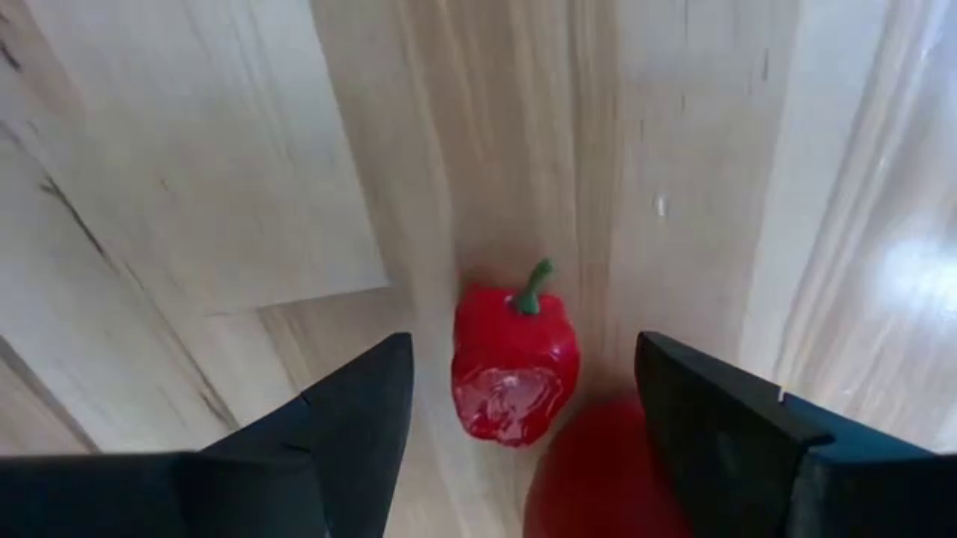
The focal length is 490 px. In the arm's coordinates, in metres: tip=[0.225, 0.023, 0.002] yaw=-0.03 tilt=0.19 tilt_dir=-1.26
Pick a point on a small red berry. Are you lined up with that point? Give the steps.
Small red berry: pixel (513, 366)
Where the gripper would land: (536, 353)
Offset right in the picture ~ -0.005 m
Offset up in the picture ~ 0.002 m
Picture right, in the arm's axes = (cos(yaw), sin(yaw)) = (cos(-0.03), sin(-0.03)) = (1.000, -0.030)
Picture up, in the arm's axes = (-sin(yaw), cos(yaw)) = (0.030, 1.000)
Move = offset right * picture right + offset up * picture up = -0.005 * (1.000, -0.030) + 0.002 * (0.030, 1.000) = (-0.005, 0.002) m
New position = tip + move = (0.225, 0.023) + (-0.005, 0.002) = (0.220, 0.025) m
Length of the move = sqrt((-0.005)**2 + 0.002**2) = 0.005 m
Lined up (within 0.02 m)? 0.005 < 0.02, so yes
